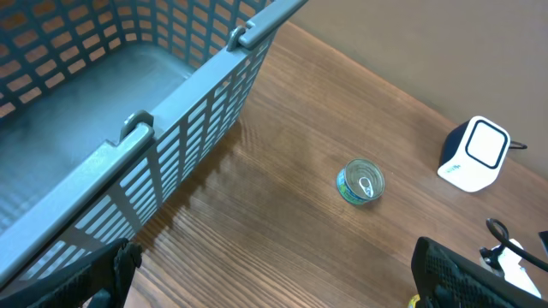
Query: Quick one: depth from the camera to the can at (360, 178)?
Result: about 47.2 centimetres
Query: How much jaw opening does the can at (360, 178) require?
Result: about 8.3 centimetres
